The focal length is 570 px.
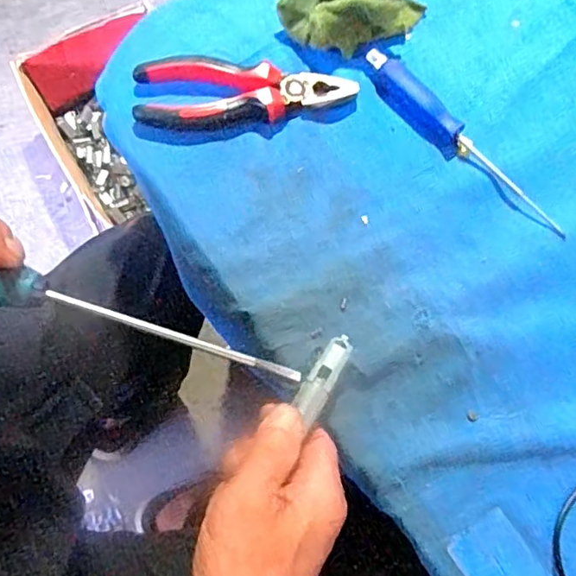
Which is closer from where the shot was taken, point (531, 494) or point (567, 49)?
point (531, 494)

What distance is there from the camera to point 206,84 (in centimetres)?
41.8

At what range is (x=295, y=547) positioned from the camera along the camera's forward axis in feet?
0.911

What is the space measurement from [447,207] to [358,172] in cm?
6.9

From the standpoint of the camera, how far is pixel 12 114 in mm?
1127

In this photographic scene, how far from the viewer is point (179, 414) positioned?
0.960 meters

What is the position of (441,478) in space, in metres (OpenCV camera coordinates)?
(0.094, 0.117, 0.347)

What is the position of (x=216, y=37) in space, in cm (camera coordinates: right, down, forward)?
(-5.7, -19.9, 44.8)

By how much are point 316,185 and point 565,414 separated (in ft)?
0.736

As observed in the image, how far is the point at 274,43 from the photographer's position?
0.445 m

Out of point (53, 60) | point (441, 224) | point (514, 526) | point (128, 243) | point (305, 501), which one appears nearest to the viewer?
point (305, 501)

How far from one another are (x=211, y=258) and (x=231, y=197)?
5.0 cm

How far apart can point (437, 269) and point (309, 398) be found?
0.421 feet

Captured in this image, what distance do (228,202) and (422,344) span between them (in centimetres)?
16.6

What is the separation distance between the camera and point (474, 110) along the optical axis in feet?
1.430

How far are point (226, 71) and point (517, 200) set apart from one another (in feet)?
0.764

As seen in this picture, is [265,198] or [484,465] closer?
[484,465]

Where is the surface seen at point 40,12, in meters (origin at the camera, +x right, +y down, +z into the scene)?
(-0.537, -0.597, 1.221)

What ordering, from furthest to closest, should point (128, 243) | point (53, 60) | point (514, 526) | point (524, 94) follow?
point (53, 60), point (128, 243), point (524, 94), point (514, 526)

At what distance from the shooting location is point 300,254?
0.389m

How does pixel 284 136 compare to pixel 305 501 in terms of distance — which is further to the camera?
pixel 284 136

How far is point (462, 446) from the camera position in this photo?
1.154ft

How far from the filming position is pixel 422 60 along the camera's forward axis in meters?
0.444
